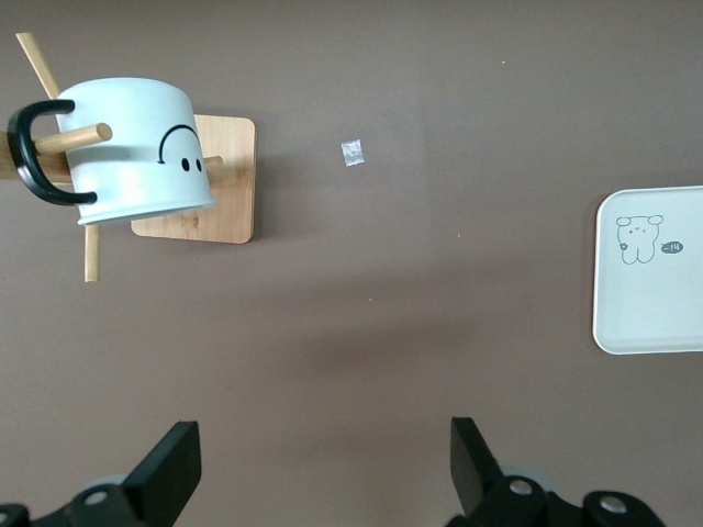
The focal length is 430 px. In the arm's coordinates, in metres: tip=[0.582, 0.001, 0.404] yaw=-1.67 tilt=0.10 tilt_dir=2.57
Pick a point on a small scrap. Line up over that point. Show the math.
Small scrap: pixel (354, 150)
Where the gripper would land: (361, 260)
Gap right in the image ≈ -0.007 m
Gap up in the image ≈ 0.143 m
Image right, in the arm's axes = (cos(yaw), sin(yaw)) = (cos(-1.67), sin(-1.67)) = (-0.099, -0.995)
Image up, in the arm's axes = (-sin(yaw), cos(yaw)) = (0.995, -0.099)
Move = gap right · image right + gap up · image up = -0.007 · (-0.099, -0.995) + 0.143 · (0.995, -0.099) = (0.143, -0.007) m
Target = tip + move = (0.582, 0.001) + (0.143, -0.007) = (0.725, -0.006) m
Distance to move = √(0.143² + (-0.007)²) = 0.143 m
Lined up before the move (within 0.02 m)? 0.143 ≥ 0.02, so no
